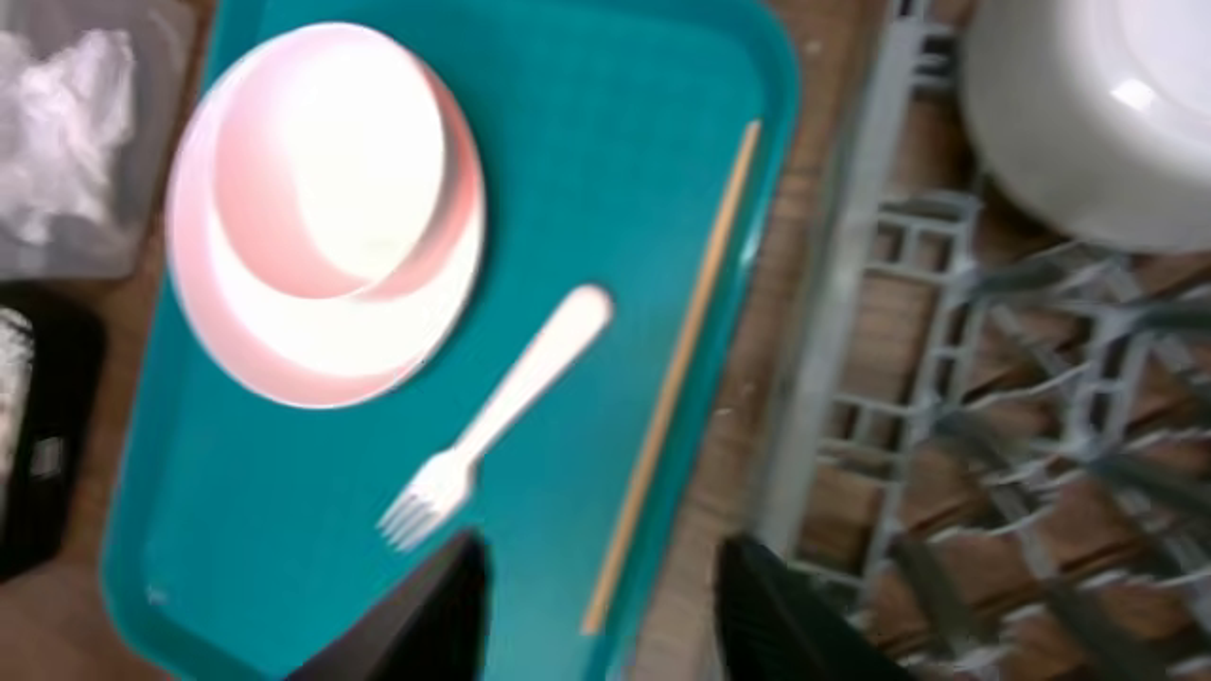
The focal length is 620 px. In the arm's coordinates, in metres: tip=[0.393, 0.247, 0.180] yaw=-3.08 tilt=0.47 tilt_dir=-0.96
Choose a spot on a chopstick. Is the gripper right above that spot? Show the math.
Chopstick: pixel (682, 360)
Spot straight below the gripper: (704, 410)
Error right in the image ≈ -0.011 m
Error up in the image ≈ 0.020 m
Image right, in the arm's axes = (cos(yaw), sin(yaw)) = (cos(-3.08), sin(-3.08)) = (-0.998, -0.062)
Image up, in the arm's axes = (-sin(yaw), cos(yaw)) = (0.062, -0.998)
Move = error right × image right + error up × image up = -0.011 × (-0.998, -0.062) + 0.020 × (0.062, -0.998) = (0.012, -0.019) m
New position = tip + move = (0.393, 0.247) + (0.012, -0.019) = (0.405, 0.228) m
Distance to move = √(0.012² + (-0.019)²) = 0.022 m
Lined up (within 0.02 m)? 0.022 ≥ 0.02, so no
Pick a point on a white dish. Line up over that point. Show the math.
White dish: pixel (1117, 95)
Spot straight below the gripper: (704, 410)
Error right in the image ≈ 0.109 m
Error up in the image ≈ 0.093 m
Image right, in the arm's axes = (cos(yaw), sin(yaw)) = (cos(-3.08), sin(-3.08)) = (-0.998, -0.062)
Image up, in the arm's axes = (-sin(yaw), cos(yaw)) = (0.062, -0.998)
Move = error right × image right + error up × image up = 0.109 × (-0.998, -0.062) + 0.093 × (0.062, -0.998) = (-0.103, -0.100) m
New position = tip + move = (0.393, 0.247) + (-0.103, -0.100) = (0.290, 0.147) m
Distance to move = √((-0.103)² + (-0.100)²) = 0.144 m
Lined up already (within 0.02 m)? 0.144 ≥ 0.02, so no
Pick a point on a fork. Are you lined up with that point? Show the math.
Fork: pixel (502, 405)
Spot straight below the gripper: (704, 410)
Error right in the image ≈ -0.093 m
Error up in the image ≈ -0.003 m
Image right, in the arm's axes = (cos(yaw), sin(yaw)) = (cos(-3.08), sin(-3.08)) = (-0.998, -0.062)
Image up, in the arm's axes = (-sin(yaw), cos(yaw)) = (0.062, -0.998)
Move = error right × image right + error up × image up = -0.093 × (-0.998, -0.062) + (-0.003) × (0.062, -0.998) = (0.093, 0.009) m
New position = tip + move = (0.393, 0.247) + (0.093, 0.009) = (0.486, 0.256) m
Distance to move = √(0.093² + 0.009²) = 0.093 m
Lined up (within 0.02 m)? 0.093 ≥ 0.02, so no
